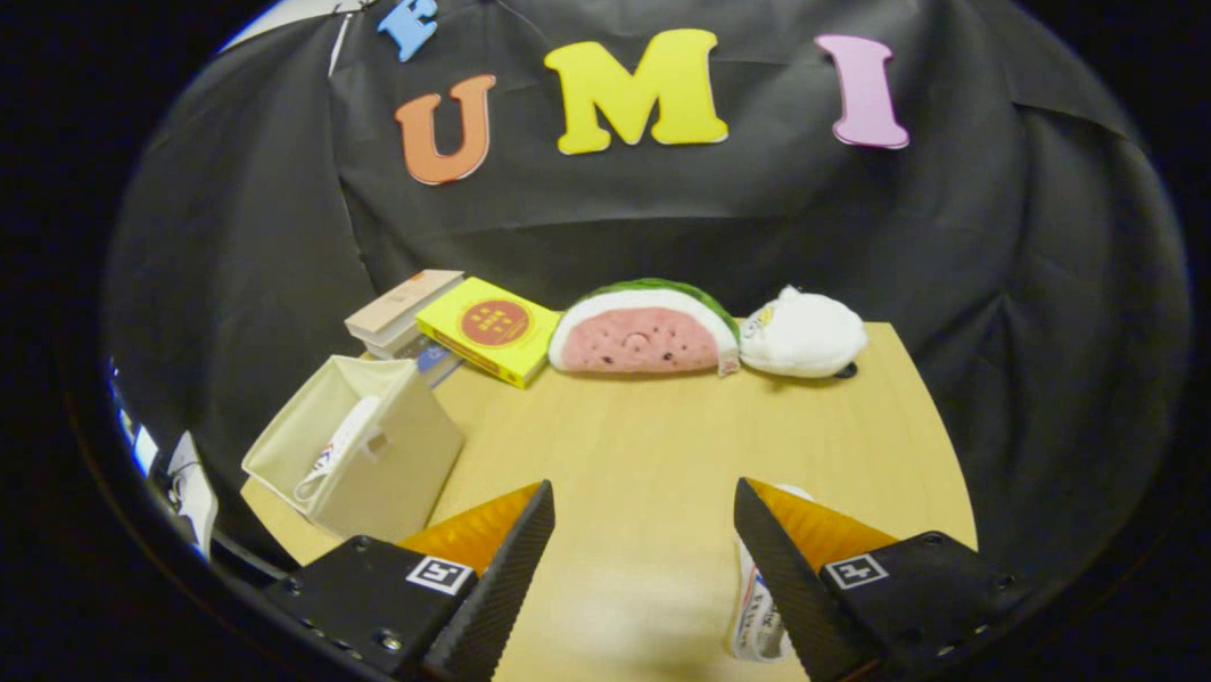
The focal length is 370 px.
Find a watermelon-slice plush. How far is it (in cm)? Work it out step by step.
Pixel: (649, 325)
Edges: (558, 323), (737, 327)
Span in pixels = sqrt((737 - 558)**2 + (327 - 323)**2) = 179 px
True span ~ 27.3 cm
Depth = focal length * true span / span in pixels = 370 * 27.3 / 179 = 56.4 cm
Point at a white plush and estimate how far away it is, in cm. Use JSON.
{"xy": [806, 338], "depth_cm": 48.1}
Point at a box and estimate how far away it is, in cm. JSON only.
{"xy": [492, 327], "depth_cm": 60.9}
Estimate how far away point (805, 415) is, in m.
0.462
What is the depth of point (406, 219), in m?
0.823
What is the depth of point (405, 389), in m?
0.351
